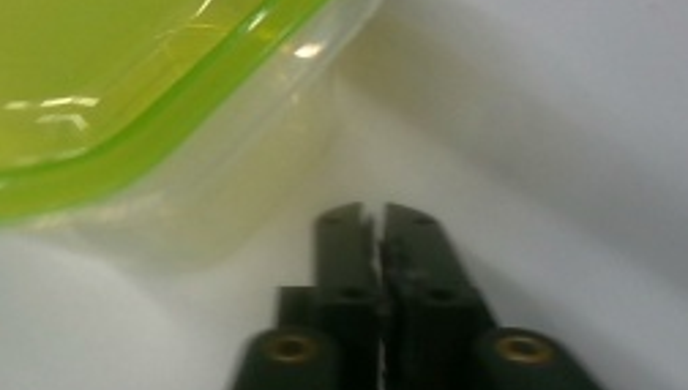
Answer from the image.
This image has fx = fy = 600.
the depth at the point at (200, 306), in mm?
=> Around 129 mm.
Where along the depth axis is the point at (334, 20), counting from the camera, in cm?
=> Around 15.5 cm.
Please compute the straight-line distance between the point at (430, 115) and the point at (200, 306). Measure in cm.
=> Around 7.0 cm.
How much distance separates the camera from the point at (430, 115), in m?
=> Around 0.144 m.
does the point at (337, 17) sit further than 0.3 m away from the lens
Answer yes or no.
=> No.
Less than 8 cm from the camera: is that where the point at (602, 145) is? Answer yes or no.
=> No.
